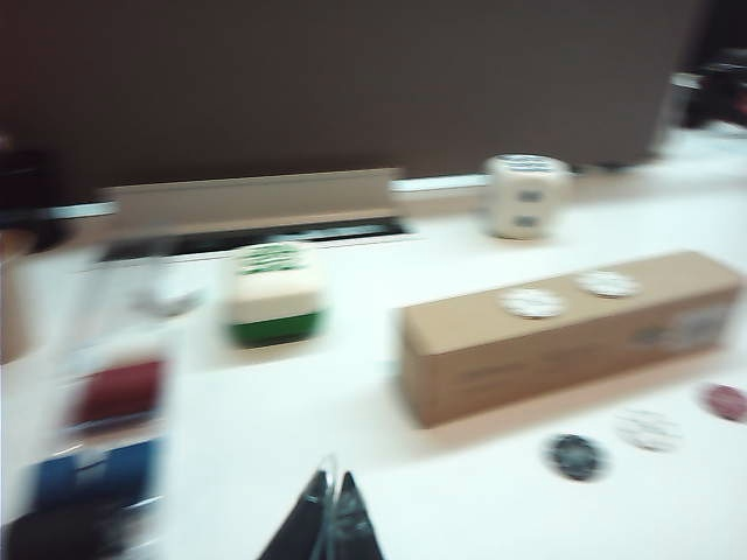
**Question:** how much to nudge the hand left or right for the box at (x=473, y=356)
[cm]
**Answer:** 6.9 centimeters to the right

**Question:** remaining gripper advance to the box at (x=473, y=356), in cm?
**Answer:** 23.2 centimeters

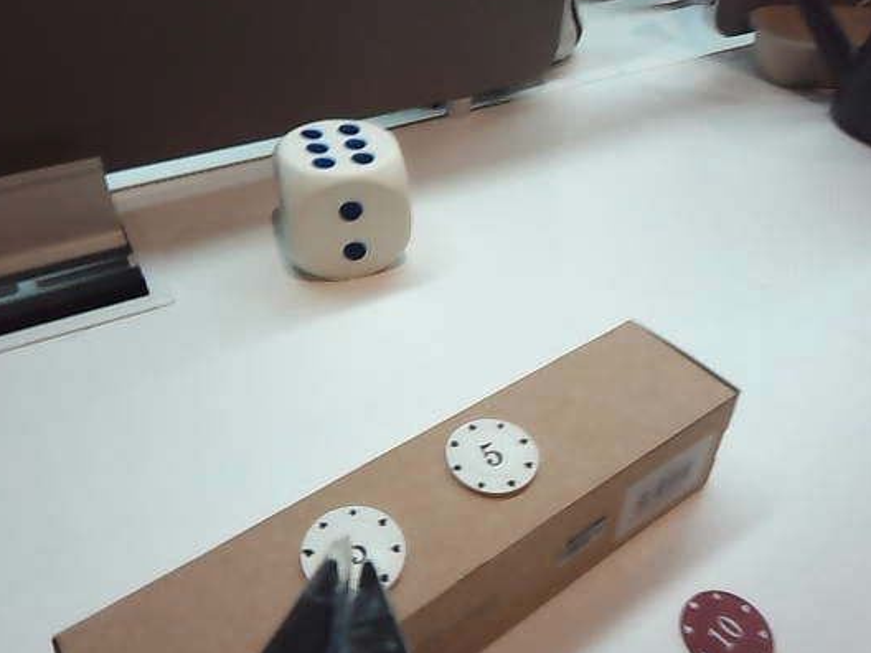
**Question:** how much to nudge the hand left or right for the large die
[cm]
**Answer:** 4.3 centimeters to the left

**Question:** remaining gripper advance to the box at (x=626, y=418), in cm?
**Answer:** 20.0 centimeters

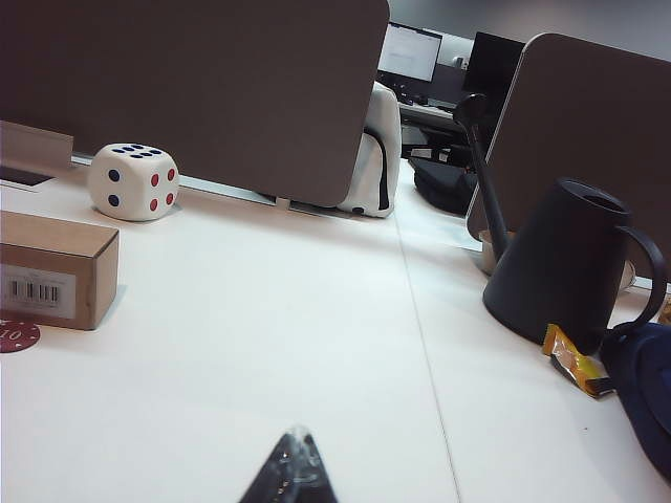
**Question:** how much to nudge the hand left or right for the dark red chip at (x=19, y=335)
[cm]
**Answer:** 24.3 centimeters to the left

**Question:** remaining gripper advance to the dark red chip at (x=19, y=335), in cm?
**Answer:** 21.1 centimeters

